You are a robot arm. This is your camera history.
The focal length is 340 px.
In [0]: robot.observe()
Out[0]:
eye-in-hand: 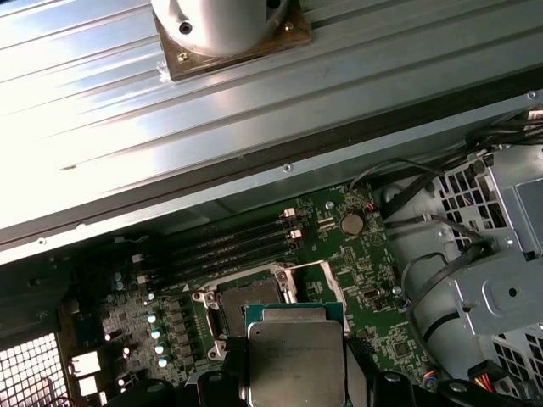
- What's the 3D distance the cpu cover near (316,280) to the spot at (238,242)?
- 82 millimetres
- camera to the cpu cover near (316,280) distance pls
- 317 millimetres
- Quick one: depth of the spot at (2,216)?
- 341 millimetres
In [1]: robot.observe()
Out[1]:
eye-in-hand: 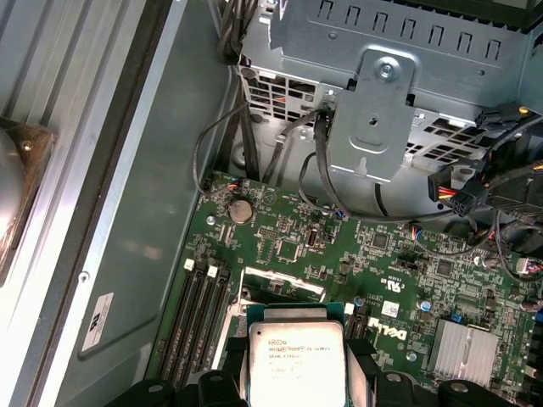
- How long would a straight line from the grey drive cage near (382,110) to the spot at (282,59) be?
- 75 millimetres
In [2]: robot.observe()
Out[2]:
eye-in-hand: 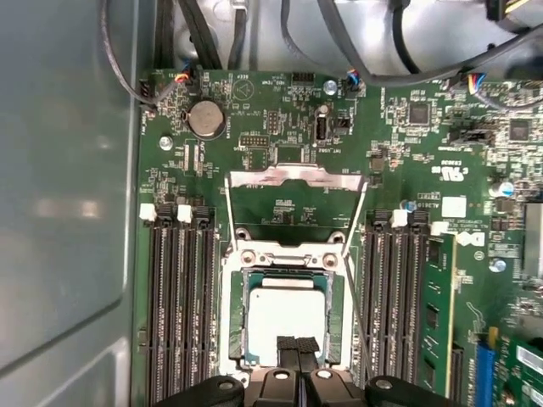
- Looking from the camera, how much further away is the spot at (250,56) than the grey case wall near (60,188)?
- 77 millimetres
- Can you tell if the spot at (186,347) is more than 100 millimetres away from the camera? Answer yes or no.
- yes
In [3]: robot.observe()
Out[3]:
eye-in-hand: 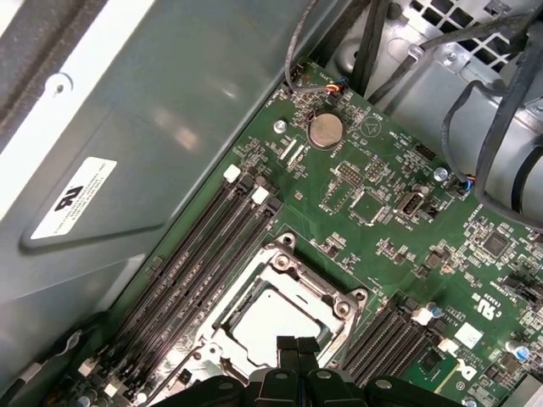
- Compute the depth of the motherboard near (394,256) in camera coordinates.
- 204 millimetres
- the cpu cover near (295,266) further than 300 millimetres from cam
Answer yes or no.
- no
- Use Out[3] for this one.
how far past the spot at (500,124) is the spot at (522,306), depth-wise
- 61 millimetres
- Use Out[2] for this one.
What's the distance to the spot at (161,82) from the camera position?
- 197 millimetres
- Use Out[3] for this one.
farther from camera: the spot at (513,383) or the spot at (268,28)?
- the spot at (513,383)
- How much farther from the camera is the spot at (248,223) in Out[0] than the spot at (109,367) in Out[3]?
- 119 millimetres
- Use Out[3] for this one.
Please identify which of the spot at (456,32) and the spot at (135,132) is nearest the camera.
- the spot at (135,132)
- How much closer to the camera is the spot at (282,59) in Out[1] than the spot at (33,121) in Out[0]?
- 125 millimetres
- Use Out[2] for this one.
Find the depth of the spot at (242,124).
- 196 millimetres
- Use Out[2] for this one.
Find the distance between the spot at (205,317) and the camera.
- 196 millimetres
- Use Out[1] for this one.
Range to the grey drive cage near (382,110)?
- 218 millimetres
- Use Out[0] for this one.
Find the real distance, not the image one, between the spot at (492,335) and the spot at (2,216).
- 495 millimetres
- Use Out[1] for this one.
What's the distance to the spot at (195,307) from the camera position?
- 288 millimetres
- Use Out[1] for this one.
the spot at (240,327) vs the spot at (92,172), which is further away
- the spot at (240,327)
